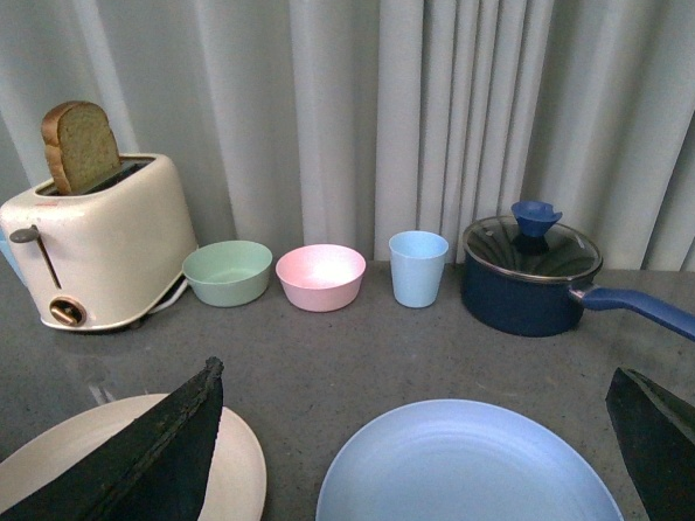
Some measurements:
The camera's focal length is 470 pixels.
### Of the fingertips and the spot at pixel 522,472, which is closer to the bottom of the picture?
The spot at pixel 522,472 is nearer the bottom of the picture than the fingertips.

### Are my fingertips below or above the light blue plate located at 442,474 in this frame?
In the frame, the fingertips are above the light blue plate located at 442,474.

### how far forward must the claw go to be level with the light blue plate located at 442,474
The forward offset of the light blue plate located at 442,474 from the gripper's fingertips along the gripper's axis is 176 mm.

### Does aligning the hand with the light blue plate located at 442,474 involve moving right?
Yes.

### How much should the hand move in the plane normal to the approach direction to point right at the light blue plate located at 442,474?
To line the gripper up with the light blue plate located at 442,474 in its own frame, it should move 48 mm to the right and 266 mm down.

